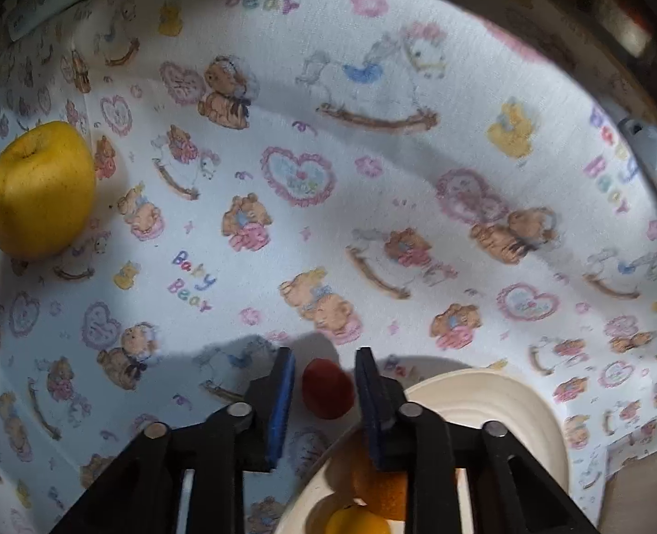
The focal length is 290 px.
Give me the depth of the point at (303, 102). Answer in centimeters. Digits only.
9.0
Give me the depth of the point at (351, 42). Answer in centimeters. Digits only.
6.6
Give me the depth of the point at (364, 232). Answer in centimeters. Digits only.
13.3
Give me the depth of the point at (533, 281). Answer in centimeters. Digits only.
10.9
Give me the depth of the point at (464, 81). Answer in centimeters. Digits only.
6.3
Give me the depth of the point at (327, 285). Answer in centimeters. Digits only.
15.4
